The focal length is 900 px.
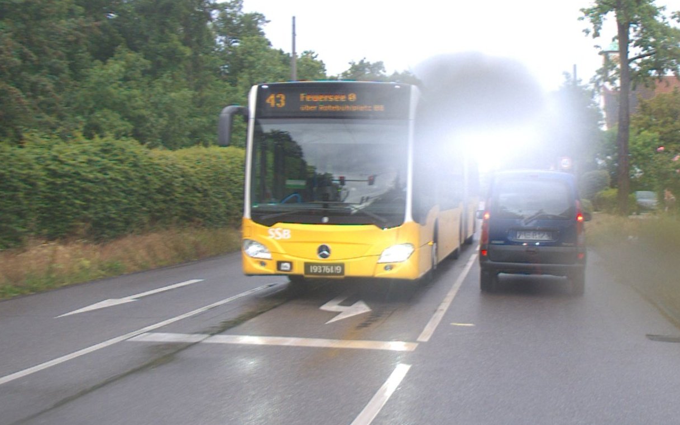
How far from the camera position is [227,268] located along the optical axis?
56.5 ft

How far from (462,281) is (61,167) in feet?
24.2

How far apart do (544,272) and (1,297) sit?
25.7 ft

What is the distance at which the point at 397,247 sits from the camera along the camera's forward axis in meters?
12.3

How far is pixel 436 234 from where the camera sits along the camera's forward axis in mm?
15334

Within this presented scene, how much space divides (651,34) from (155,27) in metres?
19.6

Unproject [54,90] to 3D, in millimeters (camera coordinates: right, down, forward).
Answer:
(-7645, -3120, 24586)

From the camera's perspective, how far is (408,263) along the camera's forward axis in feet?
40.4

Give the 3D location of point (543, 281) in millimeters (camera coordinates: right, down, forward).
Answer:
(2952, 960, 12975)

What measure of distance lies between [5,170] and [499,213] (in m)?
7.44

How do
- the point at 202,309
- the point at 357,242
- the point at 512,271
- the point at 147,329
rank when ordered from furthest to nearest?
the point at 512,271
the point at 357,242
the point at 202,309
the point at 147,329

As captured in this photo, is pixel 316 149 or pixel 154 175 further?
pixel 154 175

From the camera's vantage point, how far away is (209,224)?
889 inches

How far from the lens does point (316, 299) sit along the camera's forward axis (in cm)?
1225

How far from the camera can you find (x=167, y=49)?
122 feet

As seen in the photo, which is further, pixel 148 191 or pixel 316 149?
pixel 148 191

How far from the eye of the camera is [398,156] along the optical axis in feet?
44.4

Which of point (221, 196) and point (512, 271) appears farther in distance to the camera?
point (221, 196)

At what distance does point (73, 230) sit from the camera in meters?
16.8

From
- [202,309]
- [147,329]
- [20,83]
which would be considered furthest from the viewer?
[20,83]

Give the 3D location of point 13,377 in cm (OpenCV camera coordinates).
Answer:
(-253, 122, 721)

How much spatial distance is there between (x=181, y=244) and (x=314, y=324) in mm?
10574

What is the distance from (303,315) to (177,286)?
163 inches
